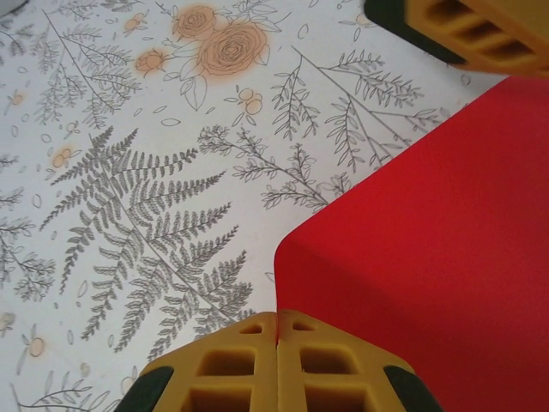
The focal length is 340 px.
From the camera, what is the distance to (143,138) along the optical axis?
0.636 feet

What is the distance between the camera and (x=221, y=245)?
6.15 inches

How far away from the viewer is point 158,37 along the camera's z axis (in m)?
0.22

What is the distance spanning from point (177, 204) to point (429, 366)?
12.9 centimetres

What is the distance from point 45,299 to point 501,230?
20.9 cm

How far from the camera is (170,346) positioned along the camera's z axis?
145 millimetres

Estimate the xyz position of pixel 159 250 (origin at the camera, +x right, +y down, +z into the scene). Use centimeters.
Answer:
(-5.6, 2.2, 16.4)

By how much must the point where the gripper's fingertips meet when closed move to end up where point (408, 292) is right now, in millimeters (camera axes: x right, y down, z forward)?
(48, -2, 30)

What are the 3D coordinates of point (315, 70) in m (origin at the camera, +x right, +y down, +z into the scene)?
(0.021, -0.071, 0.179)

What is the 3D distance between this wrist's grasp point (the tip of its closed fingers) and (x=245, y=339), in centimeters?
2.1

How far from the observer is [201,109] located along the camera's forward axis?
0.624ft

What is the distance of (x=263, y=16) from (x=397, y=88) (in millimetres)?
98

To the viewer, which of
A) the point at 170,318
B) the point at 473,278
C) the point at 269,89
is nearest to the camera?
the point at 473,278

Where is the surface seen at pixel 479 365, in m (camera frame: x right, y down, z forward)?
(0.066, 0.052, 0.109)

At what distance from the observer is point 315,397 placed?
6.0 cm

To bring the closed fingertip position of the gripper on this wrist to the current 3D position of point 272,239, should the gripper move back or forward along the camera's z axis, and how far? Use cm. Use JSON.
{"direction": "forward", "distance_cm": 5.7}

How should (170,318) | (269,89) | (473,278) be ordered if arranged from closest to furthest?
(473,278) → (170,318) → (269,89)

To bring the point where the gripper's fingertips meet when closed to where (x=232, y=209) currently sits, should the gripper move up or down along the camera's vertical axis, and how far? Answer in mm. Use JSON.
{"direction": "up", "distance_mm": 32}

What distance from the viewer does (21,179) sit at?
8.21 inches

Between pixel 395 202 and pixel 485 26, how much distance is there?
68 millimetres

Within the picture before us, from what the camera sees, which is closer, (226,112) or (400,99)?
(400,99)

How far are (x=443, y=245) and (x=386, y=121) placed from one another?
0.209ft

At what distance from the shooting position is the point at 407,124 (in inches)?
6.04

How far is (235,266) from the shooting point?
0.494 feet

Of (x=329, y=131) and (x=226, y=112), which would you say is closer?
(x=329, y=131)

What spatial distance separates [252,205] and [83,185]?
0.10 meters

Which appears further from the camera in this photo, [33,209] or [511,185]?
[33,209]
